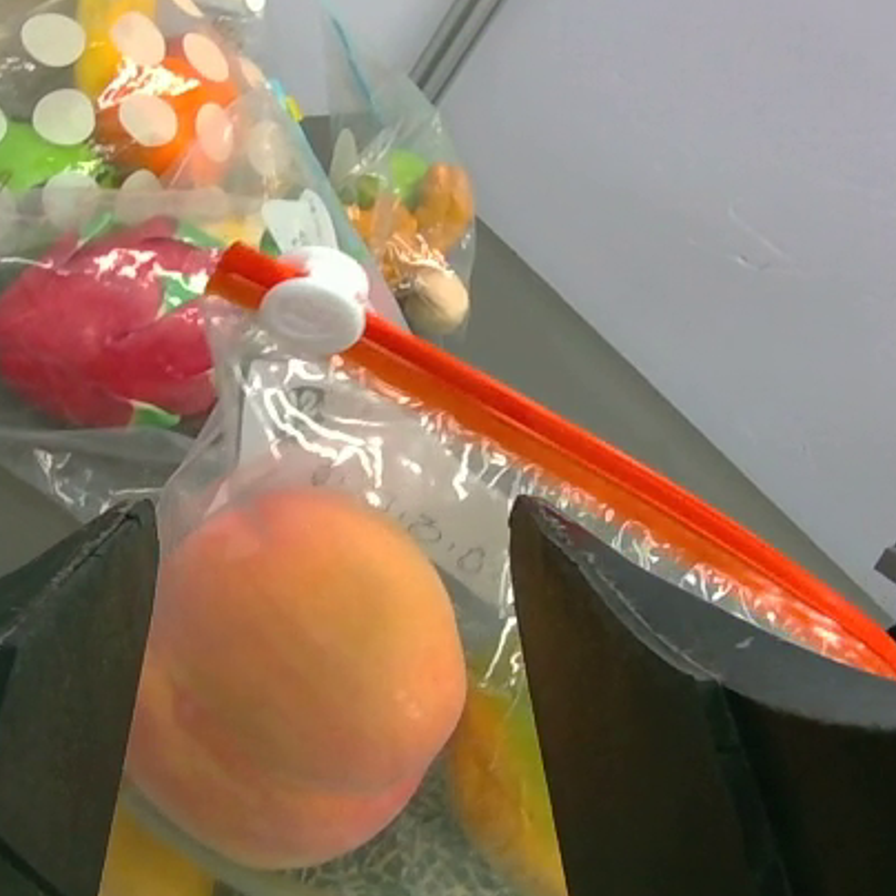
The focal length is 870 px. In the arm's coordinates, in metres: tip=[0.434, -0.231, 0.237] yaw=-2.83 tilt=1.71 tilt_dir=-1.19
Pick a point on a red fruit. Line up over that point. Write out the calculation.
Red fruit: pixel (83, 338)
Where the gripper would land: (303, 554)
Error right in the picture ≈ -0.048 m
Error up in the picture ≈ 0.189 m
Picture right, in the arm's axes = (cos(yaw), sin(yaw)) = (cos(-2.83), sin(-2.83)) = (-0.952, -0.307)
Picture up, in the arm's axes = (-sin(yaw), cos(yaw)) = (0.307, -0.952)
Move = error right * picture right + error up * picture up = -0.048 * (-0.952, -0.307) + 0.189 * (0.307, -0.952) = (0.104, -0.165) m
Target = tip + move = (0.434, -0.231) + (0.104, -0.165) = (0.538, -0.396) m
Distance to move = sqrt(0.104^2 + (-0.165)^2) = 0.195 m
Lined up to begin with (within 0.02 m)? 0.195 >= 0.02, so no
